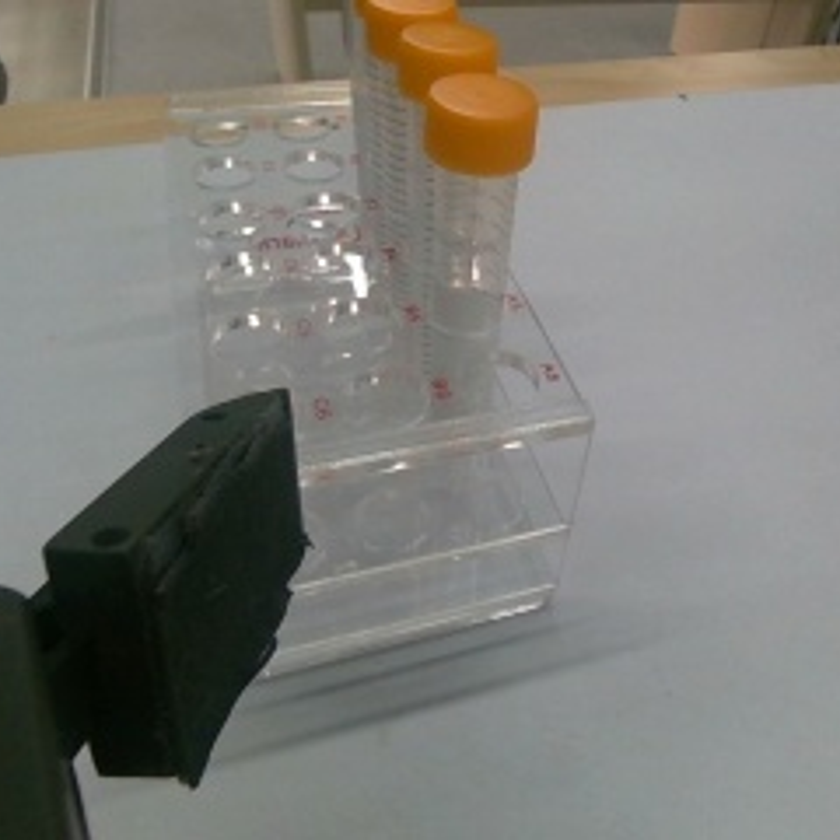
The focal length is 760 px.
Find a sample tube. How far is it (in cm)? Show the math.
Location: (477, 103)
Edge pixels: (457, 413), (485, 75)
Span in pixels = sqrt((485 - 457)^2 + (413 - 75)^2) = 339 px
Physical span: about 6.5 cm
Depth = focal length * physical span / span in pixels = 760 * 6.5 / 339 = 14.6 cm
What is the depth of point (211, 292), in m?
0.180
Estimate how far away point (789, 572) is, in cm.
21.7
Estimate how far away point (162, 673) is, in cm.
6.6
